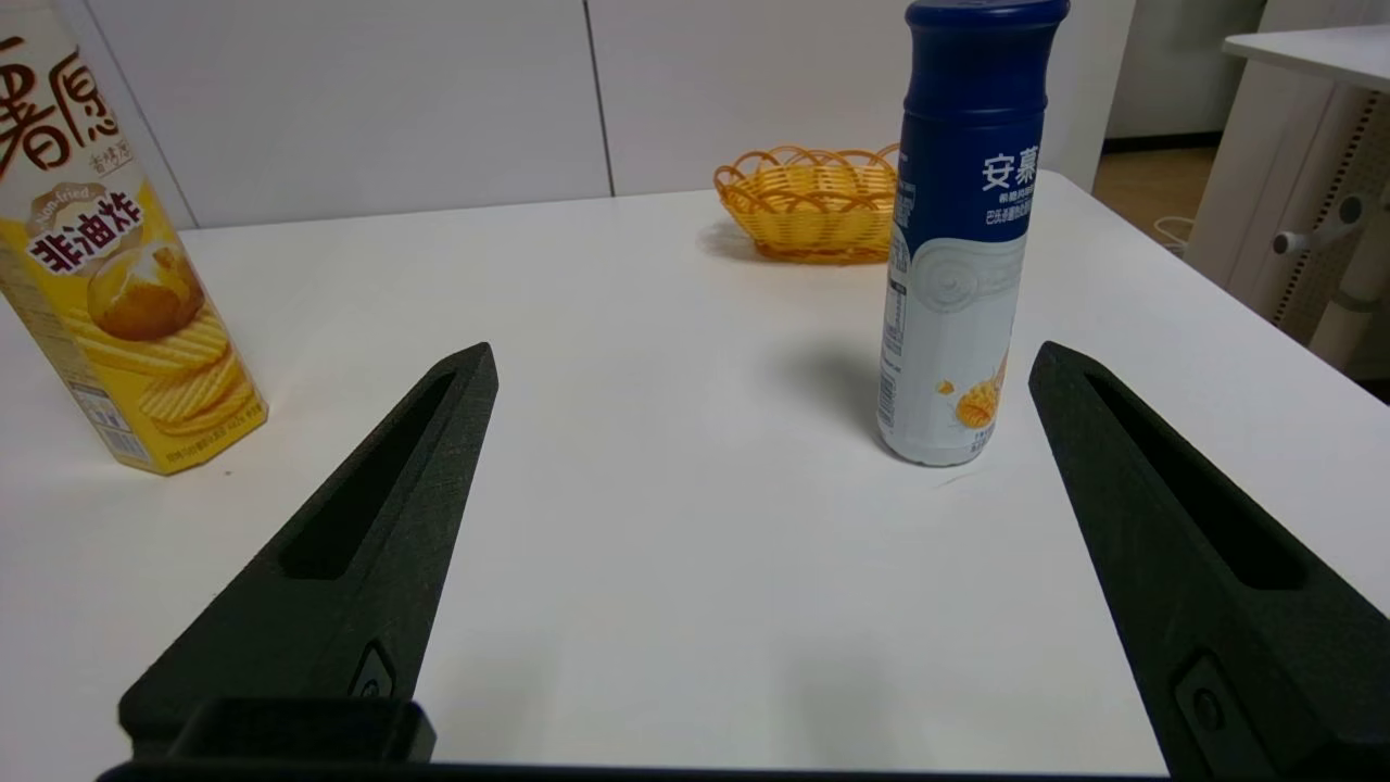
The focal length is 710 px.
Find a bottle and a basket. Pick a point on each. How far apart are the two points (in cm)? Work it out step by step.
Bottle: pixel (982, 39), depth ≈ 21.3 cm
Basket: pixel (808, 202), depth ≈ 47.7 cm
Gap in the image plane ≈ 2.6 cm
Depth gap = 47.7 - 21.3 = 26.4 cm
Distance = √(gap in the image plane² + depth gap²) = √(2.6² + 26.4²) = 26.5 cm
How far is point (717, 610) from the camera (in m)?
0.254
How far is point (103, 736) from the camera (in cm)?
23.1
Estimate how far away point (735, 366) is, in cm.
39.2
